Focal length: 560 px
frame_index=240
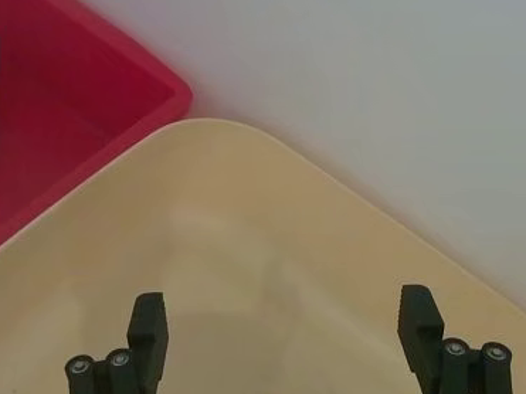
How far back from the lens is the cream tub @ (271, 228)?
Approx. 31.1 centimeters.
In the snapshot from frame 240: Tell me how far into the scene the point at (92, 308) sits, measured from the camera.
Approx. 27.1 centimeters.
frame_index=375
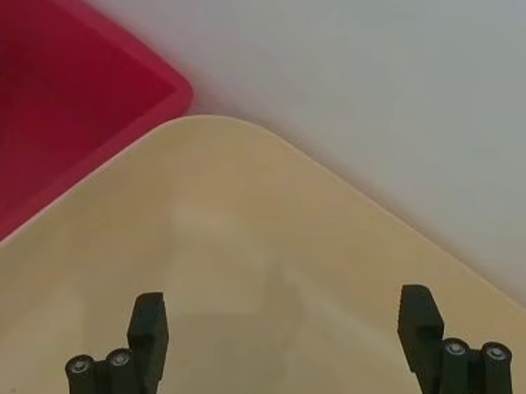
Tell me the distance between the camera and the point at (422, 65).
Approx. 26.5 centimeters.
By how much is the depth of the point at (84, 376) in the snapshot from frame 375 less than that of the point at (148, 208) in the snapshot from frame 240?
15.5 centimeters.
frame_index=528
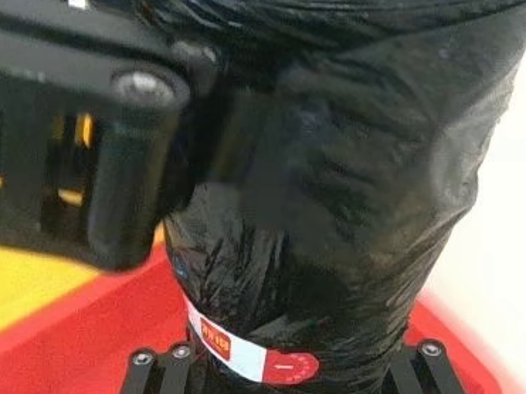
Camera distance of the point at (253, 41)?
Approx. 6.9 centimeters.
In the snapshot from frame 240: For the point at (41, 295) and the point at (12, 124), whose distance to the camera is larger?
The point at (12, 124).
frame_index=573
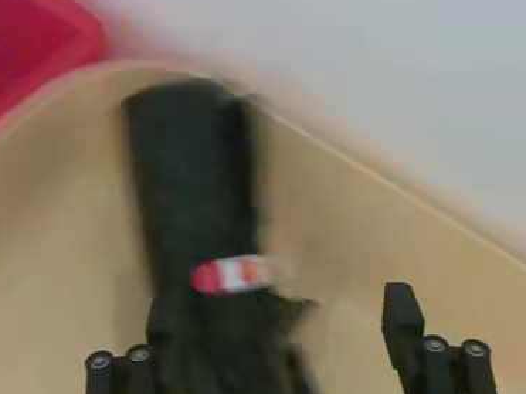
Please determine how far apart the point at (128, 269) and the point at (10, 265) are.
Approx. 4.7 centimeters.
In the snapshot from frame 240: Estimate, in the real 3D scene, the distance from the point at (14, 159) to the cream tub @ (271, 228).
Approx. 14.6 centimeters.
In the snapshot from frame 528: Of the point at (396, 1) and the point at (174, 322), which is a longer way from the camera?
The point at (174, 322).
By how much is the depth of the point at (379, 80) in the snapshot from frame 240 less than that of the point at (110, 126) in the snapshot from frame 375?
4.4 centimeters.
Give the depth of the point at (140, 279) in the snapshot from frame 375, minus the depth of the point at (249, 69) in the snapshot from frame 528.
21.4 centimeters.
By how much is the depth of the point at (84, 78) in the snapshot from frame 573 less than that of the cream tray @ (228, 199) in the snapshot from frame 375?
9.7 centimeters.
